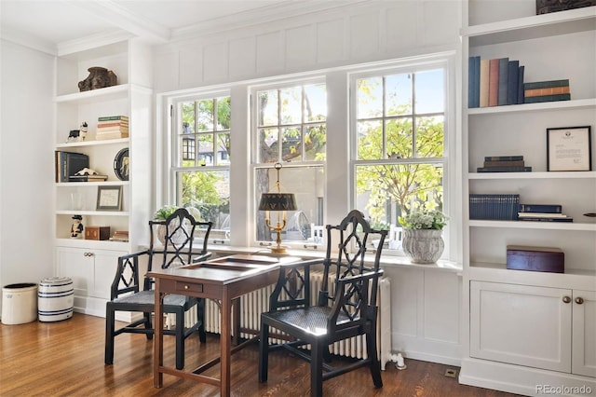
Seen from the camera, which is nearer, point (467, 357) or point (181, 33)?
point (467, 357)

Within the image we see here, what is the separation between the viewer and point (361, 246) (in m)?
2.85

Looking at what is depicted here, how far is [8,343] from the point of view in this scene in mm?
3389

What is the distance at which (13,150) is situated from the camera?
411 centimetres

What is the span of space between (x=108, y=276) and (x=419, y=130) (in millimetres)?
3475

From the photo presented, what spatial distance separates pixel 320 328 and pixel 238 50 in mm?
2770

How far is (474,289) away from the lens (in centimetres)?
267

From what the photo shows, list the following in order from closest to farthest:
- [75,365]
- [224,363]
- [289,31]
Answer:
[224,363]
[75,365]
[289,31]

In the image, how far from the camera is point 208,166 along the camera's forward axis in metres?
4.15

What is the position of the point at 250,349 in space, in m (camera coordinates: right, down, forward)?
(-0.39, 1.26, 3.28)

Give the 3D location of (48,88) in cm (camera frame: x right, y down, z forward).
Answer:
(-283, -125, 446)

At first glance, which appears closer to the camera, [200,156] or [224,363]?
[224,363]

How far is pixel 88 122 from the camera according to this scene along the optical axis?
15.4ft

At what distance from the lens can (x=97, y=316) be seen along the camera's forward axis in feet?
13.8

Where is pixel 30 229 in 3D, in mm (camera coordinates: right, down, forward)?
(-2921, 340, 4277)

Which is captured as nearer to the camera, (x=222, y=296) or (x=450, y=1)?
(x=222, y=296)

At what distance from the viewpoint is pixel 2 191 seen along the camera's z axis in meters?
4.01

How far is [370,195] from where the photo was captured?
340 centimetres

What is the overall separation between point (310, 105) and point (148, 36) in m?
1.85

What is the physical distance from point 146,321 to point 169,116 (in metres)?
2.20

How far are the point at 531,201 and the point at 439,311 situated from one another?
1.04m

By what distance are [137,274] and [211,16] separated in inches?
98.4

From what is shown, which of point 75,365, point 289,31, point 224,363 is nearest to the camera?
point 224,363
